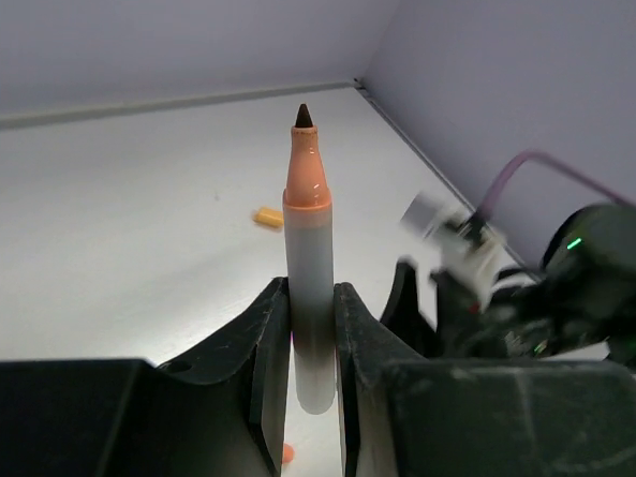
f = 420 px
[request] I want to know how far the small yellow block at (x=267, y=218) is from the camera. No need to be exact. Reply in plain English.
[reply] In this image, the depth of the small yellow block at (x=267, y=218) is roughly 24 inches.
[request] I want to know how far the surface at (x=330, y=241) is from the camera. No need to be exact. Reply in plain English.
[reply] In this image, the depth of the surface at (x=330, y=241) is roughly 5 inches.
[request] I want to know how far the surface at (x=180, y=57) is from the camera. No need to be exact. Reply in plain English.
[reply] In this image, the depth of the surface at (x=180, y=57) is roughly 26 inches.
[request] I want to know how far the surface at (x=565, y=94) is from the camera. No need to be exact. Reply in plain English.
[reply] In this image, the depth of the surface at (x=565, y=94) is roughly 27 inches.
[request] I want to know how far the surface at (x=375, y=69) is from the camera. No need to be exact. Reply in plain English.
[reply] In this image, the depth of the surface at (x=375, y=69) is roughly 39 inches.
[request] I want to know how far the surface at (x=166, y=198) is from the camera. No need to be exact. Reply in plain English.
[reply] In this image, the depth of the surface at (x=166, y=198) is roughly 23 inches.
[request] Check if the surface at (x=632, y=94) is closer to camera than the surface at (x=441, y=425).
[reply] no
